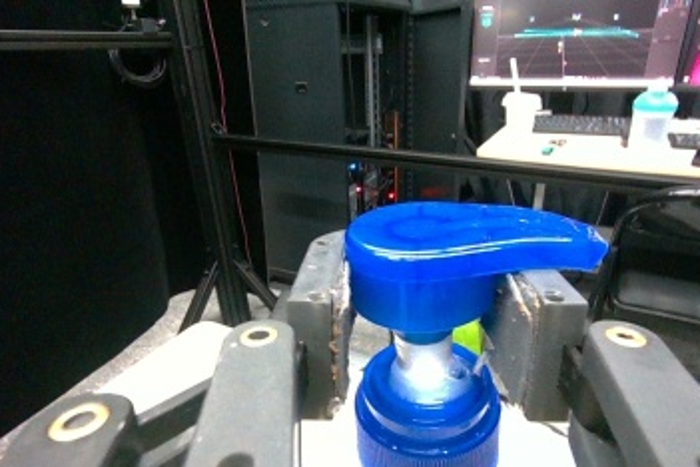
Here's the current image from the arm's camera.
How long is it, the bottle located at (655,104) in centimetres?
14 centimeters
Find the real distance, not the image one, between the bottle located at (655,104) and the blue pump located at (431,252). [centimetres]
112 centimeters
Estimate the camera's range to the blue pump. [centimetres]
8 centimeters
